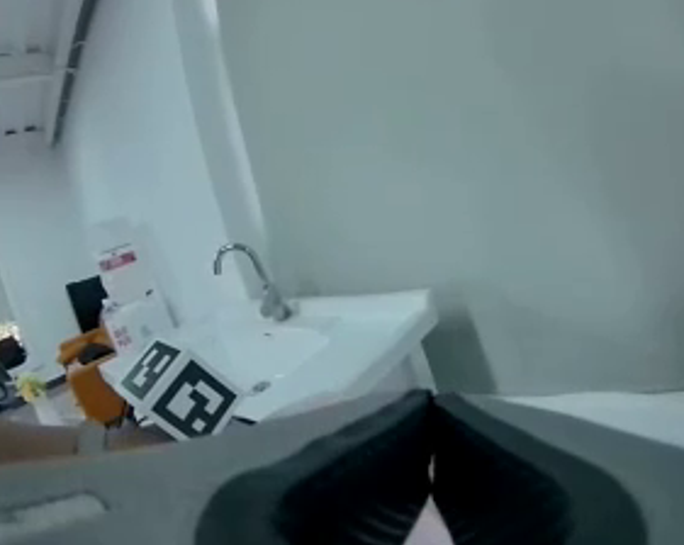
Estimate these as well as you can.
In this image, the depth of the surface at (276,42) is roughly 43.6 inches.
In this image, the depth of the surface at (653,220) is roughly 21.6 inches.
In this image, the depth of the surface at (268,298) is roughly 45.2 inches.
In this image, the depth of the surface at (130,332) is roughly 48.8 inches.
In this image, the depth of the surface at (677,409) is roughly 17.9 inches.
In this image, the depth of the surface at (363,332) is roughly 34.5 inches.
